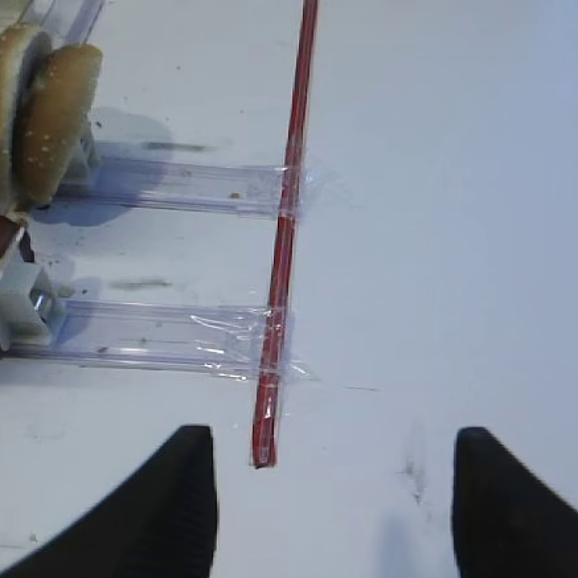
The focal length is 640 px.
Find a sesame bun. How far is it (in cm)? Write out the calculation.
Position in the image: (54, 113)
Edges: (23, 189), (84, 45)
Size in pixels = √((84 - 23)² + (189 - 45)²) = 156 px
Real size ≈ 8.0 cm
Distance = focal length · real size / size in pixels = 640 · 8.0 / 156 = 32.8 cm
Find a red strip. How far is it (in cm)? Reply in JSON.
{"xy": [286, 230], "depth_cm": 38.0}
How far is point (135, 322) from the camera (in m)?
0.335
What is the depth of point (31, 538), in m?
0.270
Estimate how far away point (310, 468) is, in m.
0.296
